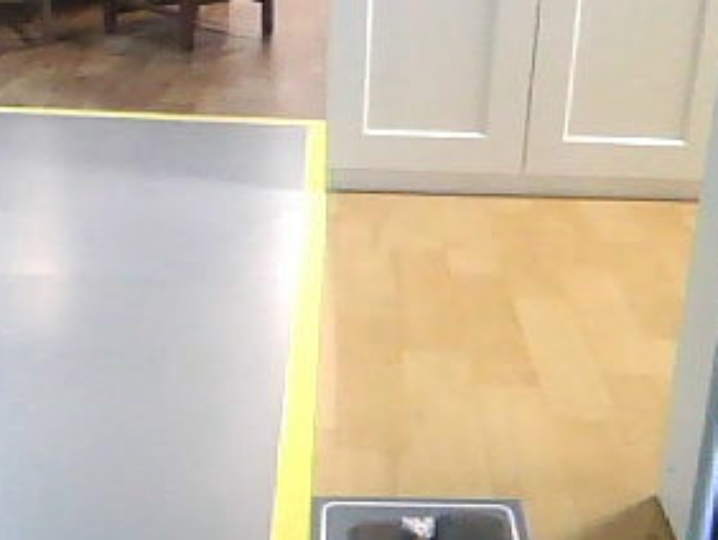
- Which one is deeper in the image, the spot at 436,36 or the spot at 520,309?
A) the spot at 436,36
B) the spot at 520,309
- A)
- Which one is deeper in the image, the spot at 128,408 or the spot at 622,1?
A) the spot at 128,408
B) the spot at 622,1
- B)
- Which one is deeper in the image, the spot at 347,171 or the spot at 255,434?
A) the spot at 255,434
B) the spot at 347,171
- B)
- Can you tell how far the spot at 54,457 is from the camera?
A) 0.93m
B) 1.95m
- B)
- How distant is the spot at 347,171 from the spot at 436,36?
A) 0.78m
B) 0.40m
C) 3.03m
D) 1.54m
- B)
- Give the 3D distance separating the spot at 128,408 and the spot at 520,309.
A) 0.82m
B) 1.48m
C) 0.45m
D) 0.25m
- A)
- Tell me how far it is between the spot at 622,1 and the spot at 255,434.
A) 1.51m
B) 2.71m
C) 0.47m
D) 0.85m
- A)
